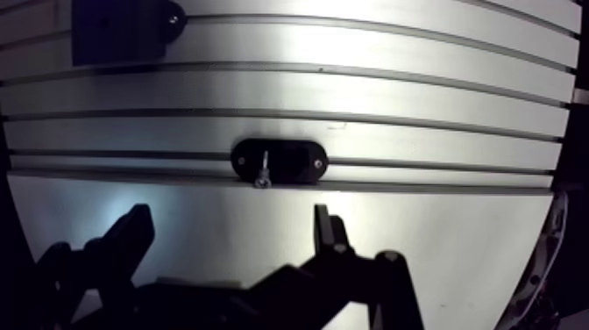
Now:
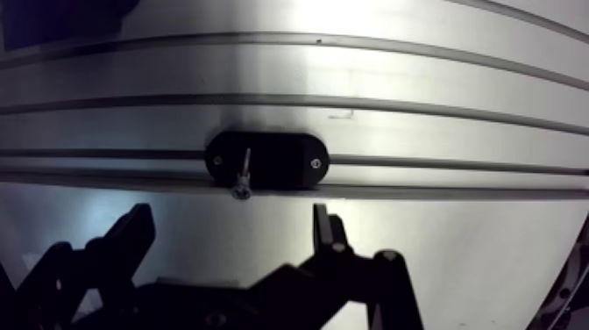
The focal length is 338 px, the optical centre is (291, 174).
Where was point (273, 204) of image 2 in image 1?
[283, 196]
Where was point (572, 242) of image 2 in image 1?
[537, 233]
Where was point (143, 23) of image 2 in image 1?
[182, 50]
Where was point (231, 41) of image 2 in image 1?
[254, 68]
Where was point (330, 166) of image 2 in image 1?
[329, 166]
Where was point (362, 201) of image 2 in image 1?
[354, 194]
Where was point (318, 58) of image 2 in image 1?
[320, 83]
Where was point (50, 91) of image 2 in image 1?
[97, 101]
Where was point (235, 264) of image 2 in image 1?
[250, 247]
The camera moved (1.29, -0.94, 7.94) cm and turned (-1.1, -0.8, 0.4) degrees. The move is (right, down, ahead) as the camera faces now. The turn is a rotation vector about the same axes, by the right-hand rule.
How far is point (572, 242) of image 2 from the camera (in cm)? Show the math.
Match in image 1: (537, 233)
Lens distortion: too large to triangulate
Depth by eye ≈ 31.4 cm
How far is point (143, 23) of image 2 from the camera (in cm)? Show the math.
Match in image 1: (182, 50)
Lens distortion: too large to triangulate
Depth by eye ≈ 23.5 cm
